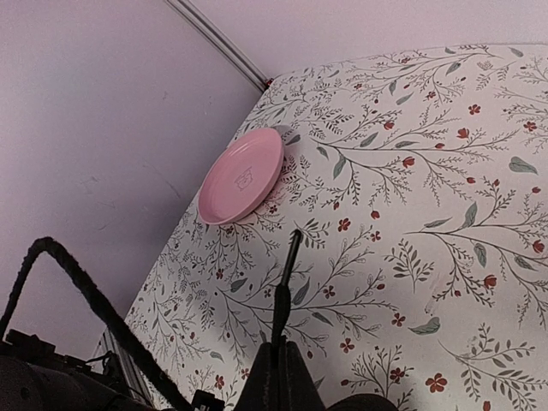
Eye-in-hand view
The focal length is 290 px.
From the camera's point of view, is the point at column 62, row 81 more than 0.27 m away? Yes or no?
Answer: Yes
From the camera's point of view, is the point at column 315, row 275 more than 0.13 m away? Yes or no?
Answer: Yes
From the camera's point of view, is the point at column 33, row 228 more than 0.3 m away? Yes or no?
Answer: Yes
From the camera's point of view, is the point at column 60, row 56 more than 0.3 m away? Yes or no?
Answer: Yes
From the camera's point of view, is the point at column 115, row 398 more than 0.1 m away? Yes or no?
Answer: Yes
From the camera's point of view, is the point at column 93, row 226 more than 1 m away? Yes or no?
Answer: No
